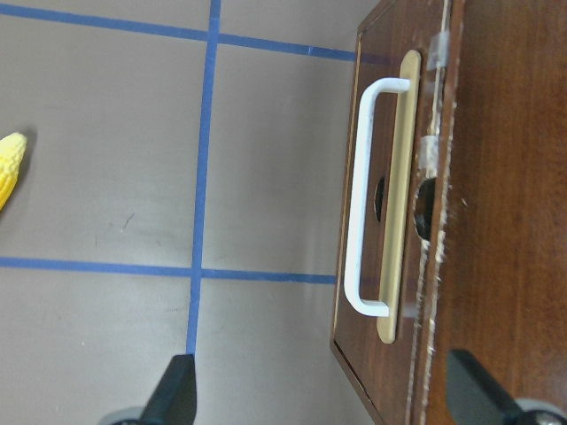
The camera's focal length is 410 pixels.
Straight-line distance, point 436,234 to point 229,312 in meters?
0.268 meters
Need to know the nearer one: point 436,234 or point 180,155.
point 436,234
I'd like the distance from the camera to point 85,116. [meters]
0.405 meters
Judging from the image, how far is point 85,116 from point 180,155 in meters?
0.098 meters
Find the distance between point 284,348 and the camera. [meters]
0.457 meters
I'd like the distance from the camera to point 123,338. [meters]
0.430 meters
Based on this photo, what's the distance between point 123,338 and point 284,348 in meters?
0.172 meters
